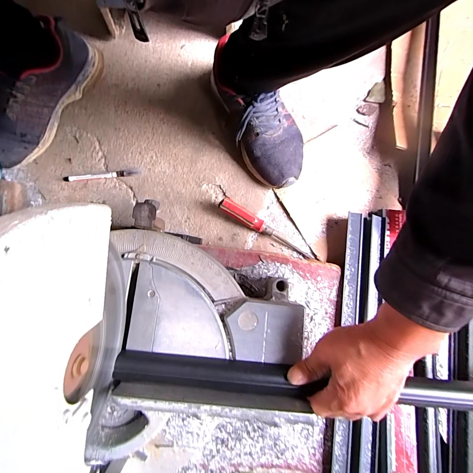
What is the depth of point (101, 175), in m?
0.51
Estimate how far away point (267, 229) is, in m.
0.48
